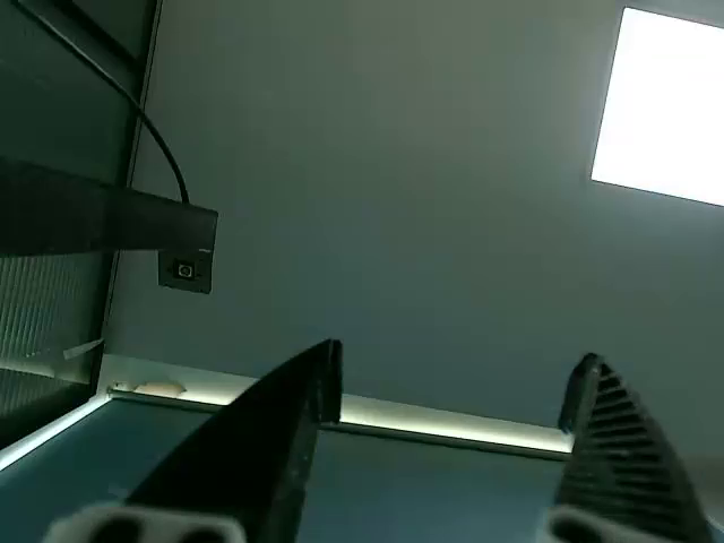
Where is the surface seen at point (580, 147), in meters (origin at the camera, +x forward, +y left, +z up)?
(1.906, -0.766, 0.464)

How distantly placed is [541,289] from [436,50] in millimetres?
964

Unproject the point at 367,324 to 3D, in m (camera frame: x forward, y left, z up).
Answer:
(1.934, 0.030, -0.197)

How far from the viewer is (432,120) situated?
187.0 centimetres

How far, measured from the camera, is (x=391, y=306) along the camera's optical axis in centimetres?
193.1

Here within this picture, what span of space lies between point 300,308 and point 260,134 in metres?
0.654

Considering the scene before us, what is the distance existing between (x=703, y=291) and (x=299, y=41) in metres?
1.788

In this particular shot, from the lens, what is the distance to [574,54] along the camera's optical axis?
186.7 cm

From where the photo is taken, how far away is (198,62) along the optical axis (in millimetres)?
1828

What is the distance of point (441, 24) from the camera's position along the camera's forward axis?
6.017 feet

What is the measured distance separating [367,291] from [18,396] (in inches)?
45.24

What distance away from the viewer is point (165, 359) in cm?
192.2

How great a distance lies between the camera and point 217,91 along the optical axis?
1.839m

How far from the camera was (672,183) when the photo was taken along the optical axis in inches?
76.60

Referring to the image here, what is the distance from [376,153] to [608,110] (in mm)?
878

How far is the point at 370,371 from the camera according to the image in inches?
76.90

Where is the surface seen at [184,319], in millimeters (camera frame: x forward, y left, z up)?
(1912, 710, -177)

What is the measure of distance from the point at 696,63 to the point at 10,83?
2213 mm
